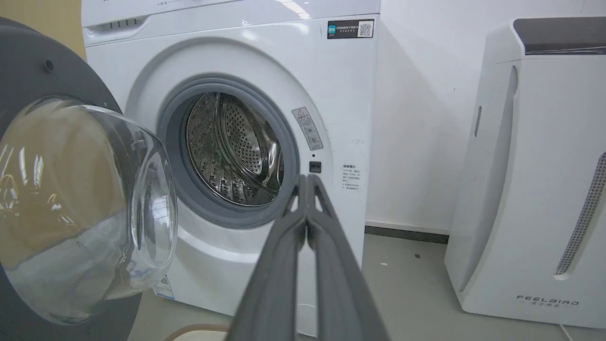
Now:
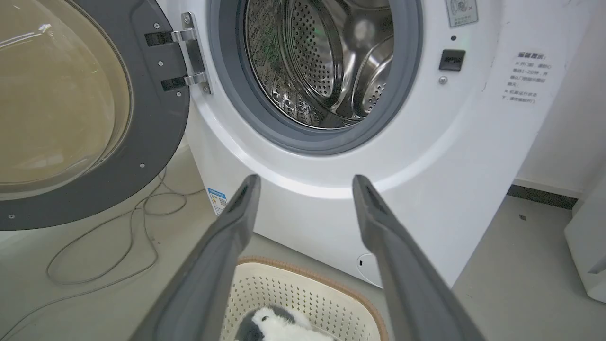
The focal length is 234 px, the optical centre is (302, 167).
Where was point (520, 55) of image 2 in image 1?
[344, 166]
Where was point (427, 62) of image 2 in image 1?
[303, 168]
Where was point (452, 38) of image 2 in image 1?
[313, 155]
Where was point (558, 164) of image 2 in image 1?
[432, 211]
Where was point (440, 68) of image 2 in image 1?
[310, 171]
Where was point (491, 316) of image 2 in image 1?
out of view
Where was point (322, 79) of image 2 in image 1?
[252, 161]
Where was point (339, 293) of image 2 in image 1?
out of view
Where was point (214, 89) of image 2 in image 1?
[158, 181]
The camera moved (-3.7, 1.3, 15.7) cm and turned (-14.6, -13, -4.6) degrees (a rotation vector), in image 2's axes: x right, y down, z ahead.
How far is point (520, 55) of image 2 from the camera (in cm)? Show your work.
Same point in image 1: (344, 166)
Lens distortion: too large to triangulate
Depth ≈ 20.7 cm
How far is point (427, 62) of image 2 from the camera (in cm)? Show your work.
Same point in image 1: (303, 168)
Lens distortion: small
Corrected for the turn = (303, 168) rotated by (14.6, 13, 4.6) degrees = (361, 108)
Shift in x = 361 - 427 = -66 px
Pixels from centre = 361 - 302 = 59 px
Depth = (focal length × move right - pixels from centre × move ahead) / shift = (234 × (-3.7) - 59 × 15.7) / (-66) = (-865.8 - 926.3) / (-66) = -1792.1 / (-66) = 27.2 cm
